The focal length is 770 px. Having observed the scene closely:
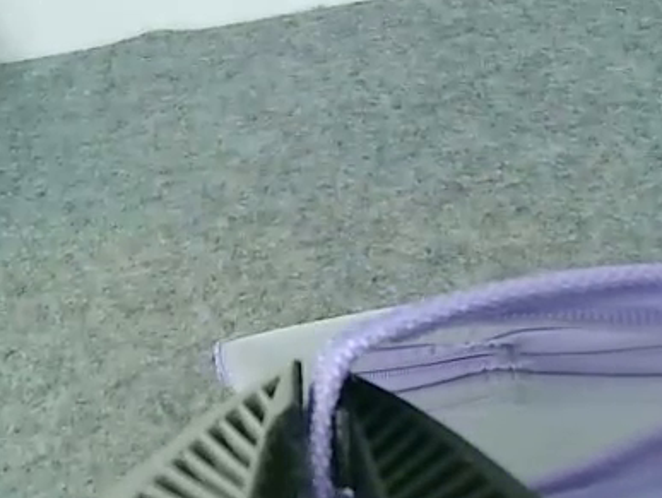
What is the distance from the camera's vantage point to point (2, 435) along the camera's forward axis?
0.34 metres

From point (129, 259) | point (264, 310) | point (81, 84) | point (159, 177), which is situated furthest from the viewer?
point (81, 84)

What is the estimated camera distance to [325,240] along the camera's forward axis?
0.38 metres

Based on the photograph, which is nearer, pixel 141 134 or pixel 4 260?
pixel 4 260

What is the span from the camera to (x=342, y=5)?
0.50 meters

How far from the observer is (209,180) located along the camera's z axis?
416 mm

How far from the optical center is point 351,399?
4.50 inches

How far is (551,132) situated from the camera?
1.324 feet

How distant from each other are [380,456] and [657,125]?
0.35 m

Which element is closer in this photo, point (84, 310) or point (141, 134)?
point (84, 310)

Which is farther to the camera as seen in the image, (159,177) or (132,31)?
(132,31)

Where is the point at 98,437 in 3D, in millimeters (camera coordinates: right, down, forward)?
(-98, 79, 329)

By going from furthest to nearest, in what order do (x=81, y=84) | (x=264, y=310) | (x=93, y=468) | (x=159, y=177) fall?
(x=81, y=84), (x=159, y=177), (x=264, y=310), (x=93, y=468)

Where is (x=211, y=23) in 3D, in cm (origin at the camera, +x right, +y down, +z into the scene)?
(-7.7, -14.5, 50.3)

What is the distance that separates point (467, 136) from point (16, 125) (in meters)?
0.26

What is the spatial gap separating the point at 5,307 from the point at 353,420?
1.029ft

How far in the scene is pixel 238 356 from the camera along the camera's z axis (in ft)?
1.11

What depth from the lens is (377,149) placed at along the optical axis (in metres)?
0.41

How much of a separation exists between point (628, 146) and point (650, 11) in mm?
115

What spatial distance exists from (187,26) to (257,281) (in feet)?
0.70

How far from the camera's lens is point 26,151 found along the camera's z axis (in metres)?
0.45

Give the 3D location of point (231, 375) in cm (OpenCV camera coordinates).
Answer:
(-4.3, 5.4, 33.3)

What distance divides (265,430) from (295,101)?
1.176 feet
